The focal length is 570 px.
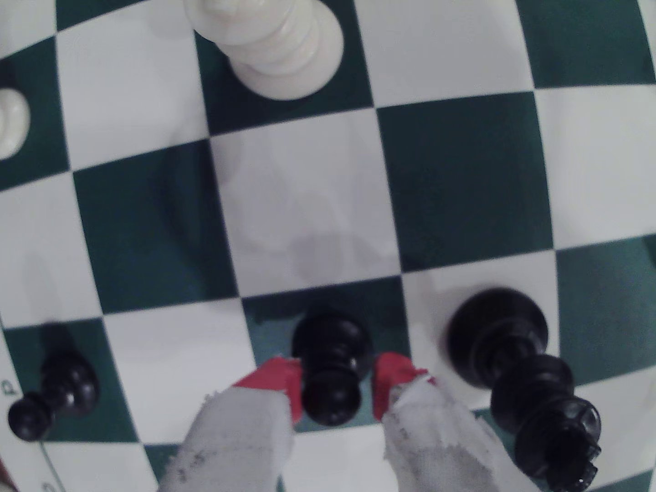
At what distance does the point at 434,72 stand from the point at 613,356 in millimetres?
85

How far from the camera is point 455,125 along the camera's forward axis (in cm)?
12.0

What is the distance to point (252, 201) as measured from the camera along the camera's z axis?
0.126 meters

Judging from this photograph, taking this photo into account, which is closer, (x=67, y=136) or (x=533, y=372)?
(x=533, y=372)

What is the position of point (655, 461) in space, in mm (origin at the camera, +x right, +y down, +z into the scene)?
(103, 67, 133)

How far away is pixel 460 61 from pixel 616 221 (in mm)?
54

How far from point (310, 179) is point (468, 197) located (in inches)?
1.40

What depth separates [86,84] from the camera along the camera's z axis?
0.122 meters

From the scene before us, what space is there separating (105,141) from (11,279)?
0.049m

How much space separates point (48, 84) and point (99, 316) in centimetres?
6.3

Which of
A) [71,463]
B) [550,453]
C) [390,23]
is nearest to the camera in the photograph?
[550,453]

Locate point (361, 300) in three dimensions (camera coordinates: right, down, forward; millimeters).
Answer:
(8, 13, 129)

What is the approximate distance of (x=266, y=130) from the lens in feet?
0.403

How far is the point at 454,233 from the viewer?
12.5 centimetres

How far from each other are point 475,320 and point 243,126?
6.8 centimetres

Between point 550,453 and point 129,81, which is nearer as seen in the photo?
point 550,453

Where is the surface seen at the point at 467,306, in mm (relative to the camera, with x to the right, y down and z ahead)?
(32, 14, 127)

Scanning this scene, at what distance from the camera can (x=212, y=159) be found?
12.5 centimetres

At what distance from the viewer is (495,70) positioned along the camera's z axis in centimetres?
11.7

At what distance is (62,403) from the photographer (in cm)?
12.3

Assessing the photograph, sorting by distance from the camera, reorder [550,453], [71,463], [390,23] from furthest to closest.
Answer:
[71,463] > [390,23] > [550,453]

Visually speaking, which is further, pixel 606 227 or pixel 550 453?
pixel 606 227

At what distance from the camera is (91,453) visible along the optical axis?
5.58 inches
